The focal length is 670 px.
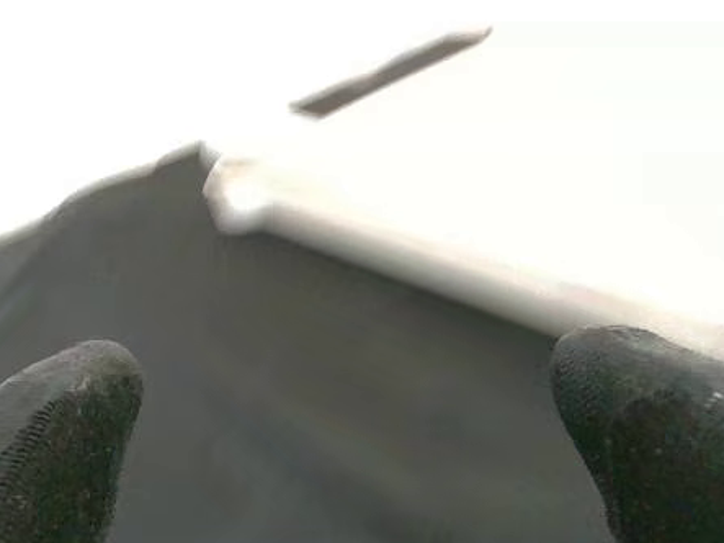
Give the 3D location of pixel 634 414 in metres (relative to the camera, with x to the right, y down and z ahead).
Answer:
(0.033, 0.017, 0.083)

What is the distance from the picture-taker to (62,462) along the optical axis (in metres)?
0.070

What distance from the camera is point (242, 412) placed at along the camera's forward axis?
0.260 m

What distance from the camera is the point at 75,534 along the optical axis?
0.237 ft

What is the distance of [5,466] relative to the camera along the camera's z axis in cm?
6.3

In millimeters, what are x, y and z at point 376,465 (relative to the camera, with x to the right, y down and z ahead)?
(5, 66, 228)

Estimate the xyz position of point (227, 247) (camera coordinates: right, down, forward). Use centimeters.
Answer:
(-7.6, -1.3, 37.2)

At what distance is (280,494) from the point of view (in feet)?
0.742

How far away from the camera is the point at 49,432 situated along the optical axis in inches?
2.74

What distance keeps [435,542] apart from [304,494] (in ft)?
0.158

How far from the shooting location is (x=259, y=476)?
0.233m

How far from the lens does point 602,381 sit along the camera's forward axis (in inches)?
3.56

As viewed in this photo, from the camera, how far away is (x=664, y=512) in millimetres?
78

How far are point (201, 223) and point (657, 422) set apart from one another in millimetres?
345

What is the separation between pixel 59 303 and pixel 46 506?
1.002ft

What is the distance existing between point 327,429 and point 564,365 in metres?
0.158
